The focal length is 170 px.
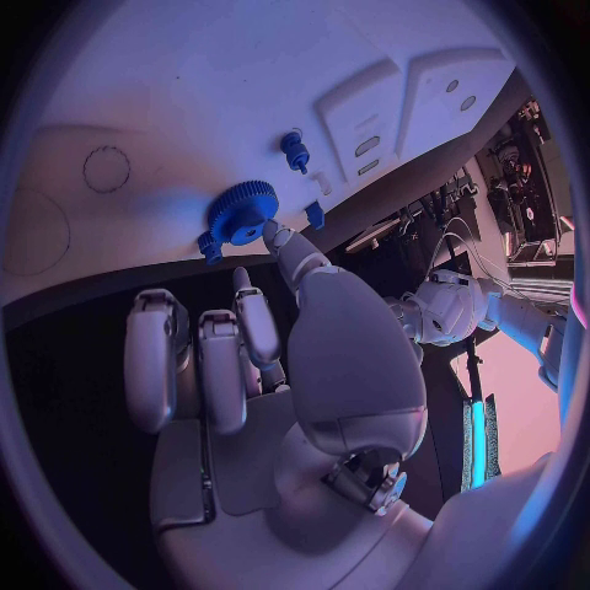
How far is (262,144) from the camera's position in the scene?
8.1 centimetres

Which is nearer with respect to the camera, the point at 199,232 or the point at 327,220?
the point at 199,232

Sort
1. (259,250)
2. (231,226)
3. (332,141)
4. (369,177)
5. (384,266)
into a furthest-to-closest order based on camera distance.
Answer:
(384,266) → (259,250) → (369,177) → (231,226) → (332,141)

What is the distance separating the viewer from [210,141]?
0.063 meters

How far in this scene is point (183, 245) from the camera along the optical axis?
12.9 cm

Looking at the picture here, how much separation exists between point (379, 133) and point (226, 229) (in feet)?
0.447

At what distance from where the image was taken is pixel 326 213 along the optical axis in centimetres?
24.6

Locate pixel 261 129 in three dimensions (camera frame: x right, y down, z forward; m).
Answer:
(-0.016, -0.072, 0.071)

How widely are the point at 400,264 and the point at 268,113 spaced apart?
266.5cm

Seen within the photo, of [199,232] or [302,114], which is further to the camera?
[199,232]

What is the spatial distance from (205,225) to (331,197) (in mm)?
150

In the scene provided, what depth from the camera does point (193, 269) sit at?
201 millimetres

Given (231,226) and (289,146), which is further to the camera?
(231,226)

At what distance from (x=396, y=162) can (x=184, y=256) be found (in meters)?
0.260

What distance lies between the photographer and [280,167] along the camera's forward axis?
10.8 centimetres

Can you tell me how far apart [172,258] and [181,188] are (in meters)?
0.082

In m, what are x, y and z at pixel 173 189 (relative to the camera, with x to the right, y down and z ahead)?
(-0.067, -0.049, 0.074)

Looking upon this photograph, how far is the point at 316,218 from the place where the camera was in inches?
7.43

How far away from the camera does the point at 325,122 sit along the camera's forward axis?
75 mm

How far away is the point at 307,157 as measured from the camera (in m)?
0.089

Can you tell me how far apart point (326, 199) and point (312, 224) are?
0.108 ft

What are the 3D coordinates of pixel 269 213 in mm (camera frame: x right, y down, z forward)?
(-18, -57, 135)

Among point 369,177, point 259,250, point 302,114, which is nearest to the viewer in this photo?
point 302,114
